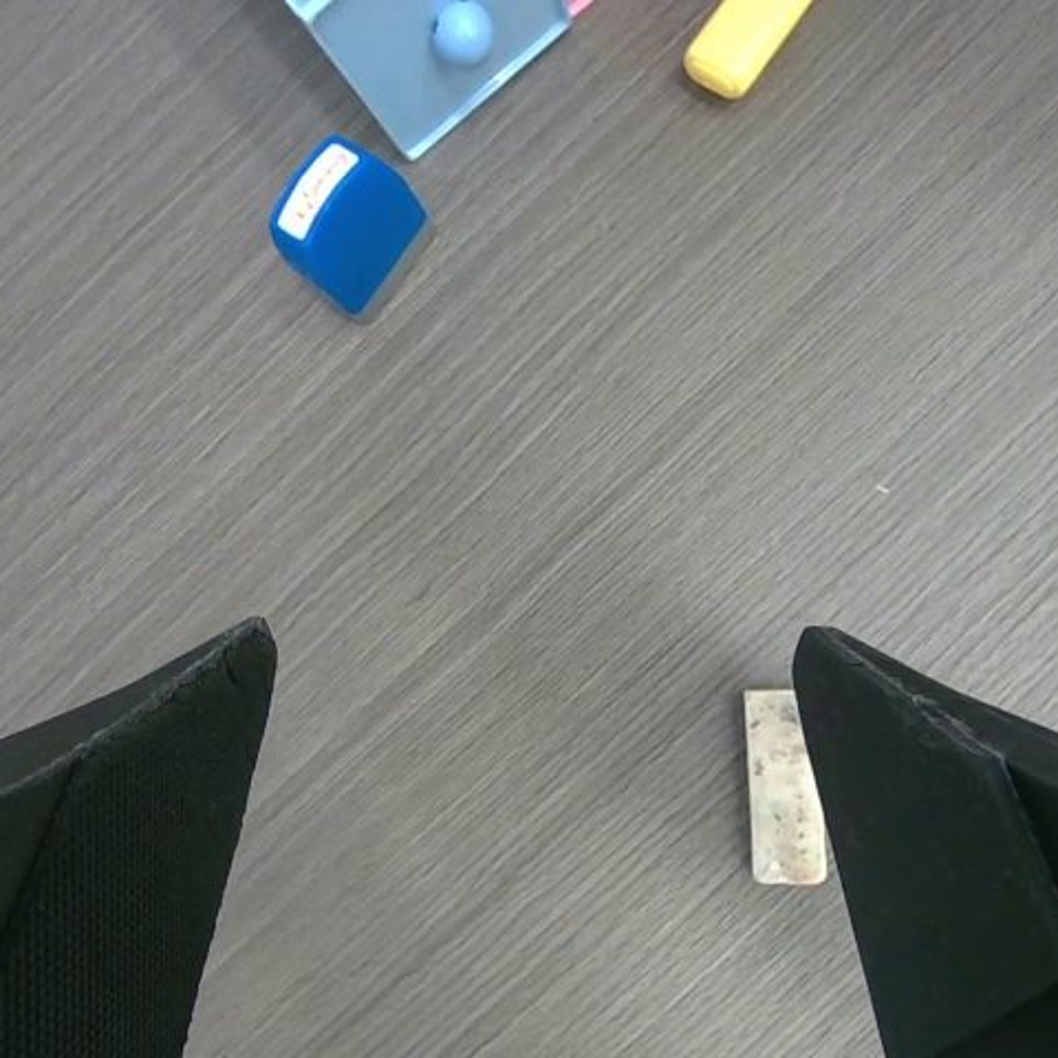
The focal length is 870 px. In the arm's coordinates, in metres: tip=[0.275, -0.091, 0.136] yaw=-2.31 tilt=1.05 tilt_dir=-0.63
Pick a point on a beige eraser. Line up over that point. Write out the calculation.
Beige eraser: at (787, 821)
Where the gripper would land: (622, 656)
Error right in the picture ≈ 0.047 m
Error up in the picture ≈ -0.046 m
Picture right, in the arm's axes = (cos(yaw), sin(yaw)) = (cos(-2.31), sin(-2.31)) = (-0.674, -0.739)
Picture up, in the arm's axes = (-sin(yaw), cos(yaw)) = (0.739, -0.674)
Move = error right × picture right + error up × picture up = 0.047 × (-0.674, -0.739) + (-0.046) × (0.739, -0.674) = (-0.066, -0.004) m
Goal = tip + move = (0.275, -0.091) + (-0.066, -0.004) = (0.209, -0.095) m
Length of the move = √((-0.066)² + (-0.004)²) = 0.066 m
Lined up to begin with (within 0.02 m)? 0.066 ≥ 0.02, so no
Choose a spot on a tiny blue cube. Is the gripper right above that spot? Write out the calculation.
Tiny blue cube: at (347, 221)
Where the gripper would land: (622, 656)
Error right in the picture ≈ -0.074 m
Error up in the picture ≈ 0.127 m
Picture right, in the arm's axes = (cos(yaw), sin(yaw)) = (cos(-2.31), sin(-2.31)) = (-0.674, -0.739)
Picture up, in the arm's axes = (-sin(yaw), cos(yaw)) = (0.739, -0.674)
Move = error right × picture right + error up × picture up = -0.074 × (-0.674, -0.739) + 0.127 × (0.739, -0.674) = (0.144, -0.031) m
Goal = tip + move = (0.275, -0.091) + (0.144, -0.031) = (0.419, -0.122) m
Length of the move = √(0.144² + (-0.031)²) = 0.147 m
Lined up (within 0.02 m)? 0.147 ≥ 0.02, so no
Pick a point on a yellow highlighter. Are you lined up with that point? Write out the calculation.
Yellow highlighter: at (743, 31)
Where the gripper would land: (622, 656)
Error right in the picture ≈ 0.044 m
Error up in the picture ≈ 0.193 m
Picture right, in the arm's axes = (cos(yaw), sin(yaw)) = (cos(-2.31), sin(-2.31)) = (-0.674, -0.739)
Picture up, in the arm's axes = (-sin(yaw), cos(yaw)) = (0.739, -0.674)
Move = error right × picture right + error up × picture up = 0.044 × (-0.674, -0.739) + 0.193 × (0.739, -0.674) = (0.113, -0.163) m
Goal = tip + move = (0.275, -0.091) + (0.113, -0.163) = (0.388, -0.254) m
Length of the move = √(0.113² + (-0.163)²) = 0.198 m
Lined up (within 0.02 m)? 0.198 ≥ 0.02, so no
